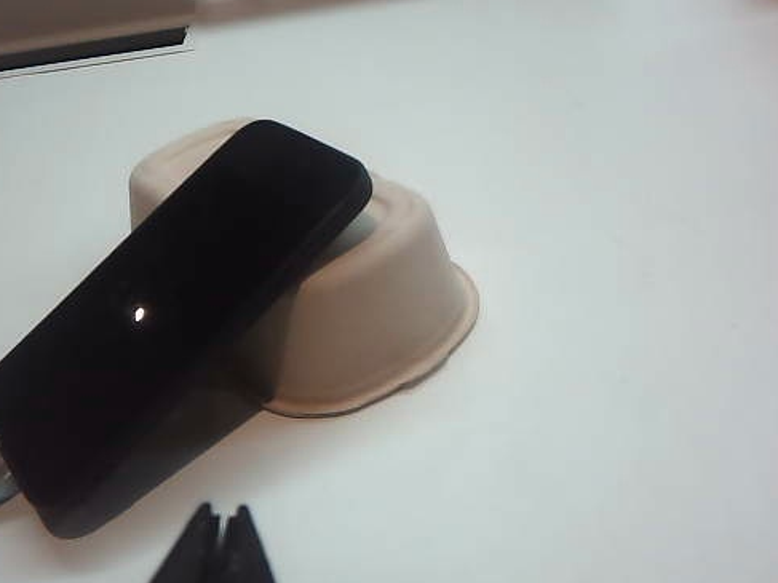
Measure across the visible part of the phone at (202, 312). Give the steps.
True size: about 16.2 cm
Edge pixels: (23, 489), (357, 161)
Apparent size = sqrt((357 - 23)^2 + (489 - 161)^2) = 468 px
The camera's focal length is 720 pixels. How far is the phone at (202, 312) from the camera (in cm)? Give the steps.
Distance = focal length * true size / apparent size = 720 * 16.2 / 468 = 24.9 cm
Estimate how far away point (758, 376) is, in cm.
25.6
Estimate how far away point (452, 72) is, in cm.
50.1
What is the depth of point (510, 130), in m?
0.42
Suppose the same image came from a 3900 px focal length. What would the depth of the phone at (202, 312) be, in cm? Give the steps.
Distance = focal length * true size / apparent size = 3900 * 16.2 / 468 = 135.0 cm
